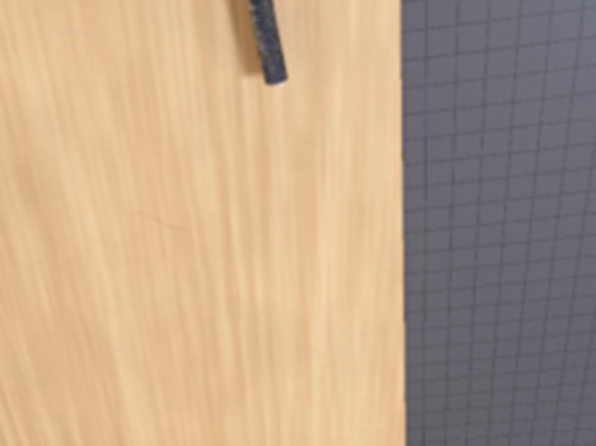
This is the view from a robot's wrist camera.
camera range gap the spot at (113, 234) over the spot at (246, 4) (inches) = 1.6
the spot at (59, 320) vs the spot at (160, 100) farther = spot at (59, 320)
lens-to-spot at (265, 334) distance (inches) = 12.2
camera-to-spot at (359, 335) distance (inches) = 12.4
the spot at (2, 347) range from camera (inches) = 12.1
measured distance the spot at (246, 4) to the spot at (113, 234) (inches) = 3.8
